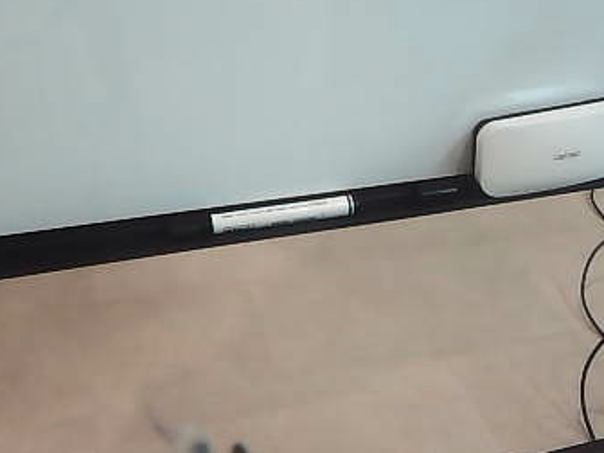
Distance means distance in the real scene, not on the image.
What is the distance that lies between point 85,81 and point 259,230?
0.539ft

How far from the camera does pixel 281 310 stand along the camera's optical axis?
5.322 ft

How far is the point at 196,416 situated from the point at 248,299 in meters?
0.322

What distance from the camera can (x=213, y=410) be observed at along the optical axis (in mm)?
1392

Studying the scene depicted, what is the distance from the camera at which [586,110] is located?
24.52 inches

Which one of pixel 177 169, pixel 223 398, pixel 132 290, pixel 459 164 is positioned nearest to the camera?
pixel 177 169

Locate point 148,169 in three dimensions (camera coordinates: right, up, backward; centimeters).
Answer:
(-10.7, 4.0, -56.7)

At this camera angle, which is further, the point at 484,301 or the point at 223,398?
the point at 484,301

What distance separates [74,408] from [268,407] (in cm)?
32.4

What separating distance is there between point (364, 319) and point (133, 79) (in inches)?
44.34

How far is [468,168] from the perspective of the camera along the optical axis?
642mm

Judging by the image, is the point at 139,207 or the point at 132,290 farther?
the point at 132,290

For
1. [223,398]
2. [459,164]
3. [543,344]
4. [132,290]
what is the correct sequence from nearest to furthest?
[459,164]
[223,398]
[543,344]
[132,290]

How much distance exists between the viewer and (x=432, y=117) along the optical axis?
60.9cm

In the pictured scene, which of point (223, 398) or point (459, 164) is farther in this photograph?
point (223, 398)

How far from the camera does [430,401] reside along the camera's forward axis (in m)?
1.409

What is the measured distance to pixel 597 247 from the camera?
180.1 centimetres

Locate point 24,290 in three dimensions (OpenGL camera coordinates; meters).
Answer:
(-0.568, -0.129, -1.686)

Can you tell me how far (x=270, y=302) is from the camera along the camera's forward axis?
1.639 metres

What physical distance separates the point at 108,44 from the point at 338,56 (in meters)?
0.158

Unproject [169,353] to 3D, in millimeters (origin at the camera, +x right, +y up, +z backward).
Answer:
(-242, -230, -1519)

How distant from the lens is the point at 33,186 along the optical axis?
549mm

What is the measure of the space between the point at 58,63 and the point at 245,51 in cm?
12.1
